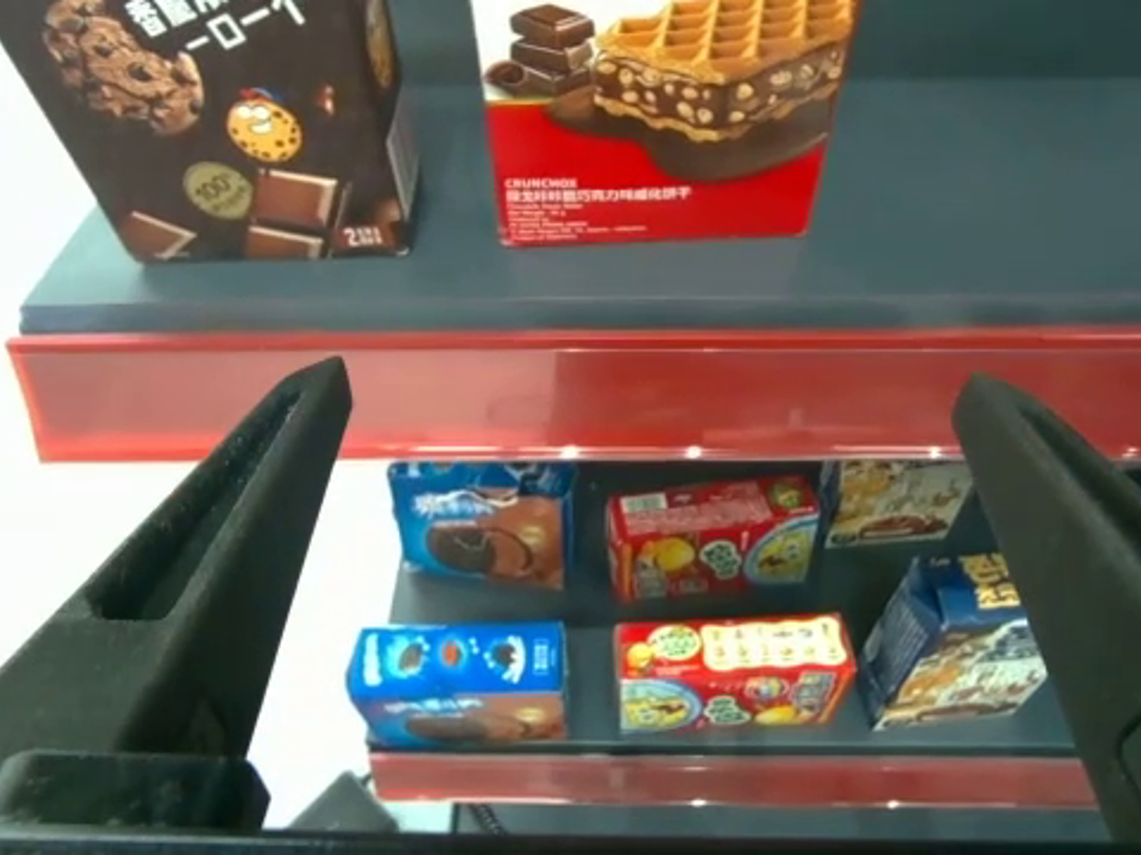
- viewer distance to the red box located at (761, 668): 50.6 centimetres.
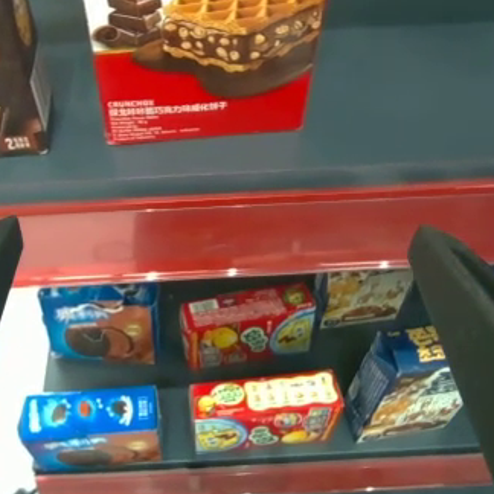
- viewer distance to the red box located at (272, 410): 51.0 centimetres.
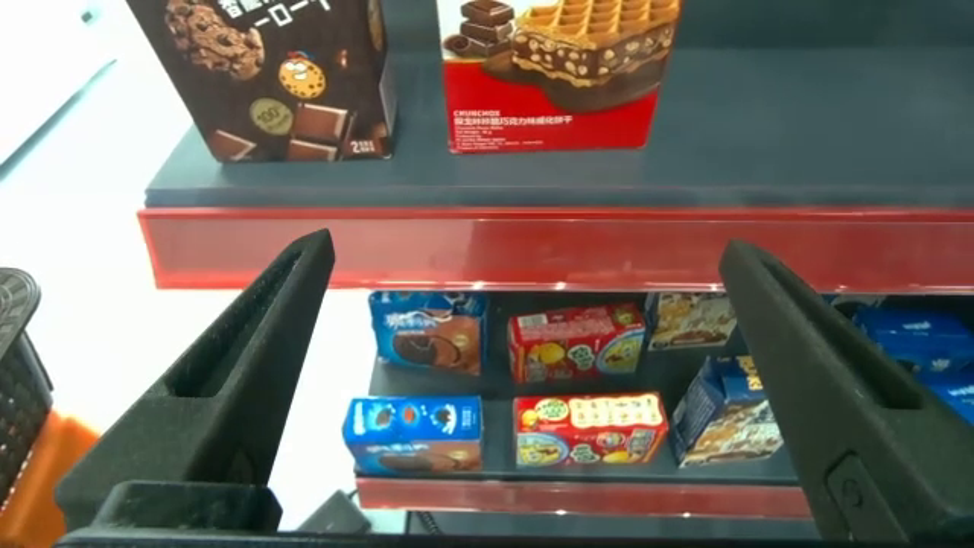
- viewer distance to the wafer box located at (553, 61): 24.4 centimetres.
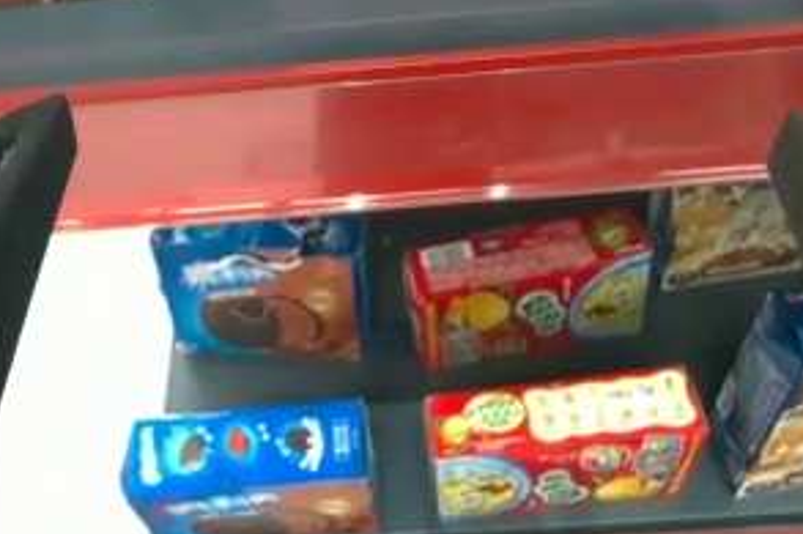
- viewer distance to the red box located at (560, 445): 50.6 centimetres.
